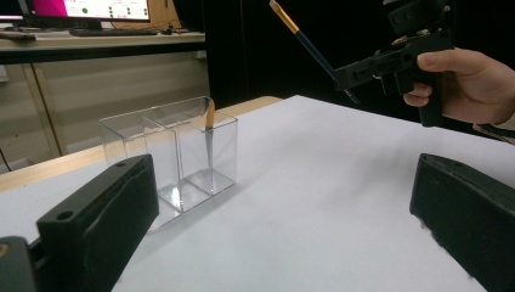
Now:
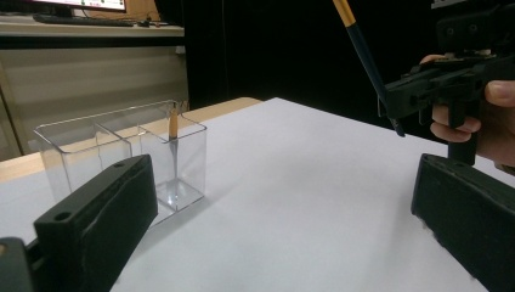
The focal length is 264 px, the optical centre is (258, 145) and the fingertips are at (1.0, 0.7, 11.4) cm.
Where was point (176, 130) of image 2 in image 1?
[212, 121]
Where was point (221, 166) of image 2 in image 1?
[251, 155]
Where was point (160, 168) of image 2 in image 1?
[198, 156]
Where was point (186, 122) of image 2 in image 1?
[219, 115]
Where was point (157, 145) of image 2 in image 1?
[196, 134]
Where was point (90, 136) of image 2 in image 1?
[140, 129]
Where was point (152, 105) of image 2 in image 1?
[187, 101]
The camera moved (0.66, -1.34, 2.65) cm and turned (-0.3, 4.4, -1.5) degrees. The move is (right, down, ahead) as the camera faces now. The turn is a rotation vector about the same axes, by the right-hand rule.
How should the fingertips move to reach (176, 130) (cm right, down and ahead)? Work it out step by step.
In image 1: (212, 121)
Lens distortion: small
Corrected for the turn = (212, 121) rotated by (0.3, -4.4, 1.5) degrees = (191, 118)
Disparity in x = 191 − 176 = 15 px
Pixels from centre = 191 − 258 = -67 px
Depth = (focal length × move right − pixels from centre × move ahead) ÷ disparity = (264 × 0.66 − (-67) × 2.65) ÷ 15 = (174.24 − (-177.55)) ÷ 15 = 351.79 ÷ 15 = 23.5 cm
Right of the camera = (x − centre x) × depth ÷ focal length = (176 − 258) × 23.5 ÷ 264 = -7.3 cm
Down from the camera = (y − centre y) × depth ÷ focal length = (130 − 145) × 23.5 ÷ 264 = -1.3 cm
From the fingertips = (right, down, depth) − fingertips = (-7.3, -1.3, 23.5) − (1.0, 0.7, 11.4) = (-8.3, -2.0, 12.1) cm
Would closing now pinch that exact spot? no
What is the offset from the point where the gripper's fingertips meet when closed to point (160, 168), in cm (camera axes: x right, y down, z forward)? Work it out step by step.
In image 1: (198, 156)
Lens distortion: small
Corrected for the turn = (198, 156) rotated by (0.3, -4.4, 1.5) degrees = (176, 153)
Disparity in x = 176 − 160 = 16 px
Pixels from centre = 176 − 258 = -82 px
Depth = (focal length × move right − pixels from centre × move ahead) ÷ disparity = (264 × 0.66 − (-82) × 2.65) ÷ 16 = (174.24 − (-217.3)) ÷ 16 = 391.54 ÷ 16 = 24.5 cm
Right of the camera = (x − centre x) × depth ÷ focal length = (160 − 258) × 24.5 ÷ 264 = -9.1 cm
Down from the camera = (y − centre y) × depth ÷ focal length = (168 − 145) × 24.5 ÷ 264 = 2.1 cm
From the fingertips = (right, down, depth) − fingertips = (-9.1, 2.1, 24.5) − (1.0, 0.7, 11.4) = (-10.1, 1.4, 13.1) cm
Would closing now pinch that exact spot? no
